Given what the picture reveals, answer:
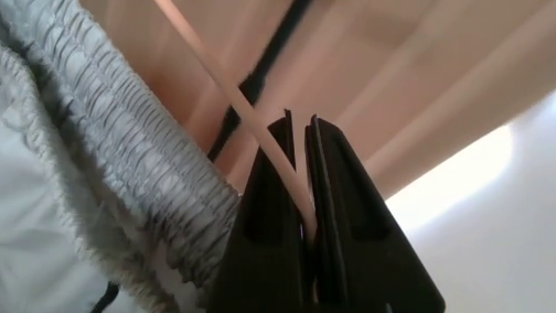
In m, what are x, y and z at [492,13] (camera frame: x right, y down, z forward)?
(0.441, -0.294, 0.720)

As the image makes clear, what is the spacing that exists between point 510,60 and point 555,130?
192mm

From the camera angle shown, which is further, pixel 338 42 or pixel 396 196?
pixel 396 196

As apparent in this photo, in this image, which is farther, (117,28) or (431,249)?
(431,249)

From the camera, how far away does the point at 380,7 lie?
737 millimetres

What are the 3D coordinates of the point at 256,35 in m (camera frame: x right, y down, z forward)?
(-0.046, -0.262, 0.765)

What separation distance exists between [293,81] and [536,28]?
52.9cm

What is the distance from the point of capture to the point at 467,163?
3.091ft

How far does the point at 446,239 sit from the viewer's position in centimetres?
96.8

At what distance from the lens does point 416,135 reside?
3.223ft

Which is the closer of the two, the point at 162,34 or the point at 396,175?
the point at 162,34

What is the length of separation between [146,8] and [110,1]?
0.066 meters

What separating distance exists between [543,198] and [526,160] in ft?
0.306

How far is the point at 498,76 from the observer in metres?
0.807

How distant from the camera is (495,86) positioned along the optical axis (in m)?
0.827

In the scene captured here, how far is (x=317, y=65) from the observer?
34.15 inches

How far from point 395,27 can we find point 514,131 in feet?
1.285

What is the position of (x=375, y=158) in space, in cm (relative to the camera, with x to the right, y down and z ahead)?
(29.7, 0.4, 108.8)

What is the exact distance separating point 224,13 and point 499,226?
0.811 metres

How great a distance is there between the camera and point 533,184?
82.4 centimetres

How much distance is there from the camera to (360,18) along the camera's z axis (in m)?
0.759
